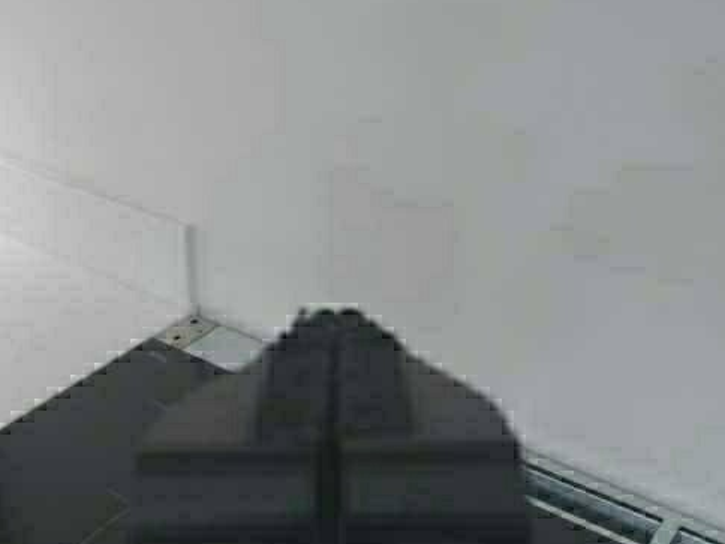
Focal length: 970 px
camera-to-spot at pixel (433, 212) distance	0.817 m
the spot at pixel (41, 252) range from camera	1.159 m
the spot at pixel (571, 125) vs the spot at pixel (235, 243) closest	the spot at pixel (571, 125)
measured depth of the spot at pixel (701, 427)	0.753 m
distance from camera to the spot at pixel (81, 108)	1.026 m
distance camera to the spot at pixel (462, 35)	0.741 m
